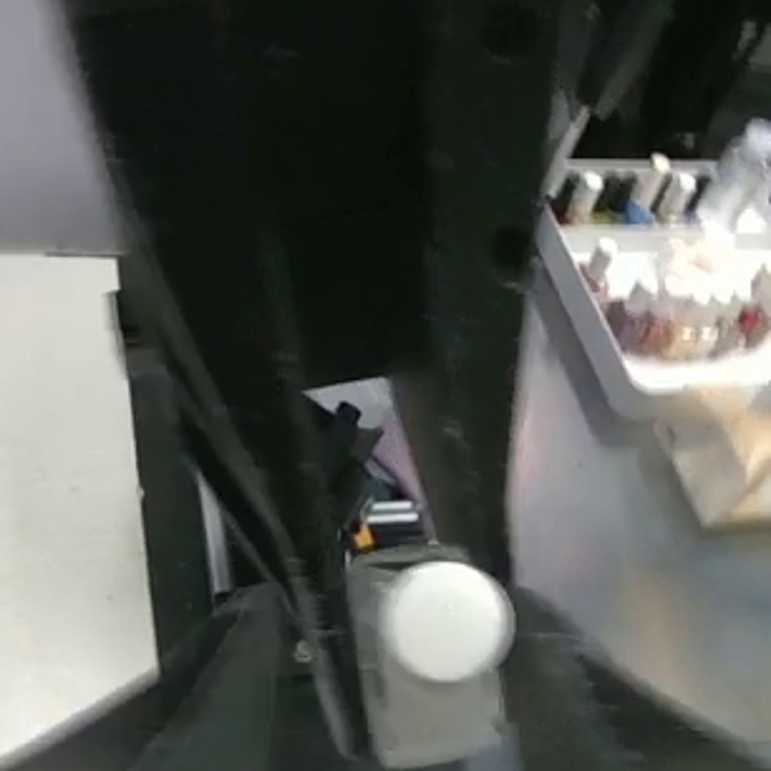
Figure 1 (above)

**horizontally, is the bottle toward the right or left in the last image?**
right

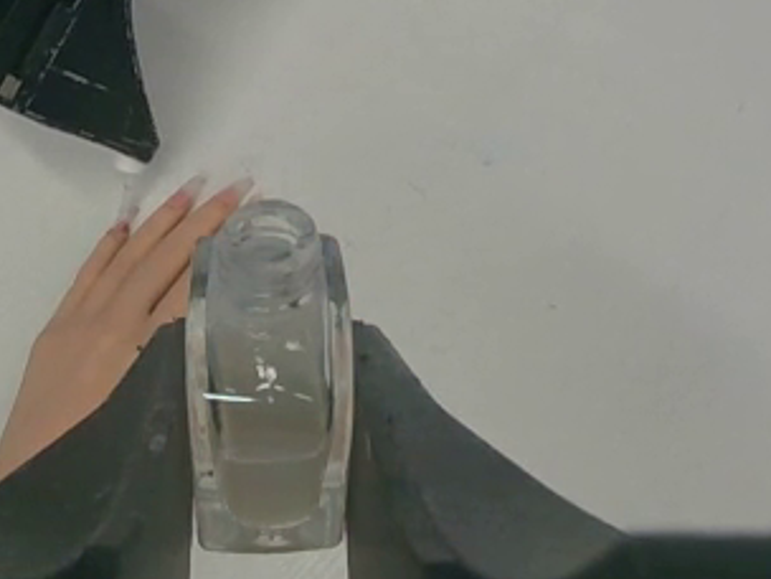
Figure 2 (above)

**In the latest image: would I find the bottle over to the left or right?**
left

